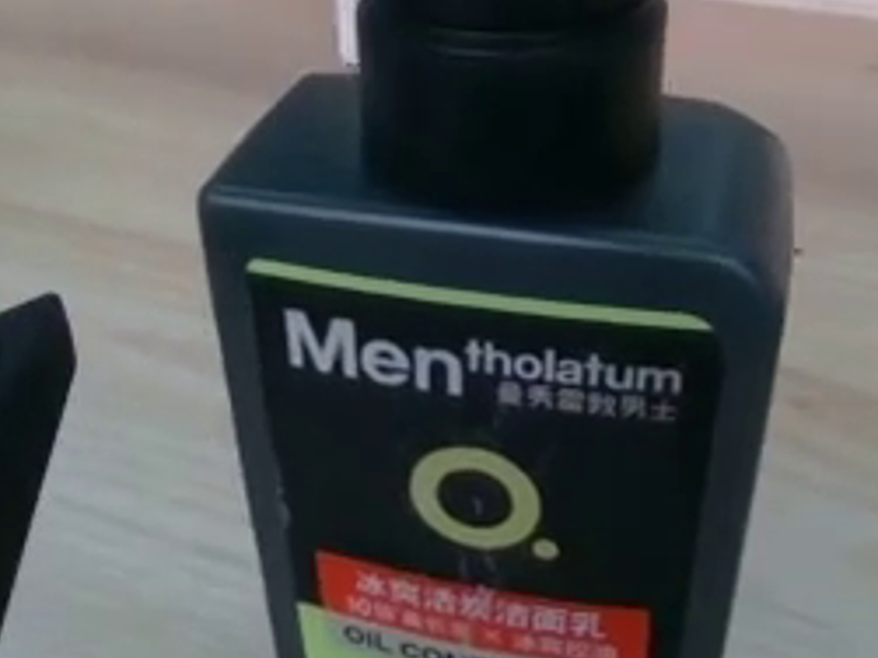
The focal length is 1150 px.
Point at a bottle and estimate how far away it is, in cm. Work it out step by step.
Position in the image: (501, 222)
Opposite edges: (206, 232), (783, 324)
Span in pixels = √((783 - 206)² + (324 - 232)²) = 584 px
Physical span ≈ 6.2 cm
Distance from the camera = focal length · physical span / span in pixels = 1150 · 6.2 / 584 = 12.2 cm
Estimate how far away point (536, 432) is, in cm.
13.0
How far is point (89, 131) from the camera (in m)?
0.372
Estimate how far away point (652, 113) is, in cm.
12.3
